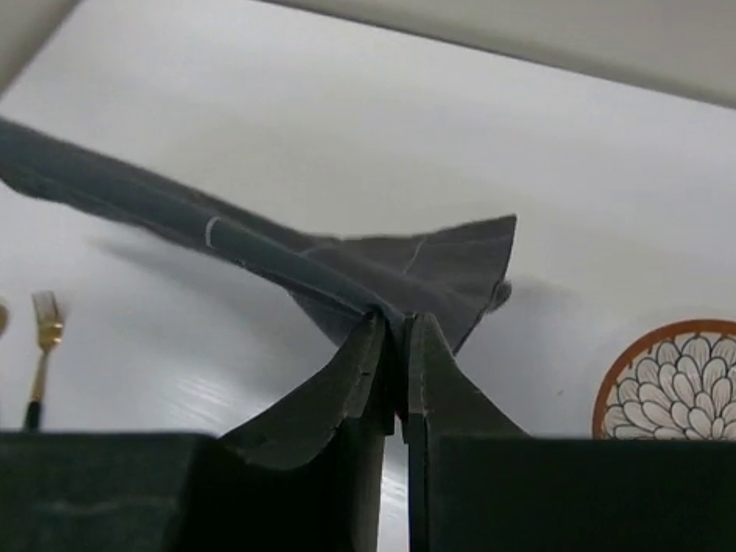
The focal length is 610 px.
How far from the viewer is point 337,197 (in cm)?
64.4

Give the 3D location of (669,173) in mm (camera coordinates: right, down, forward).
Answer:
(304, -103, 588)

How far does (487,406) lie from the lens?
0.291ft

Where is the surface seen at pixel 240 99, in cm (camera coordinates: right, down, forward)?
(-14.8, -20.8, 72.5)

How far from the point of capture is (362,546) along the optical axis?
0.084 m

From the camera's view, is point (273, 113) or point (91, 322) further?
point (273, 113)

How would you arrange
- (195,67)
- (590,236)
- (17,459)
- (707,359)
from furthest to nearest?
1. (195,67)
2. (590,236)
3. (707,359)
4. (17,459)

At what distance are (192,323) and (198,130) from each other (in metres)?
0.237

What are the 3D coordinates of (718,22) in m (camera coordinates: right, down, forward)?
(0.323, -0.234, 0.524)

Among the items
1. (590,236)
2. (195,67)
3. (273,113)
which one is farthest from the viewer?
(195,67)

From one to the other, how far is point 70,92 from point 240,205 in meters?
0.300

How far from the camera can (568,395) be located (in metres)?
0.521

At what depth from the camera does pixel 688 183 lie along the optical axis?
580 millimetres

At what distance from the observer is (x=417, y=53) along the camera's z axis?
2.330 feet

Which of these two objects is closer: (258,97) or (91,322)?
(91,322)

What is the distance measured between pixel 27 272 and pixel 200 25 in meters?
0.366

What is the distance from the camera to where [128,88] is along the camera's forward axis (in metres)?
0.765

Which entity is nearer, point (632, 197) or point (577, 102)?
point (632, 197)

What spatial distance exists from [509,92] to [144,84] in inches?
17.39

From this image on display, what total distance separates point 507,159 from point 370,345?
1.789ft

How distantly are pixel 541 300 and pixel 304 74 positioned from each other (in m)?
0.391

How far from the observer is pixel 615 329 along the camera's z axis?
1.755 ft

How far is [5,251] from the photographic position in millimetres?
693
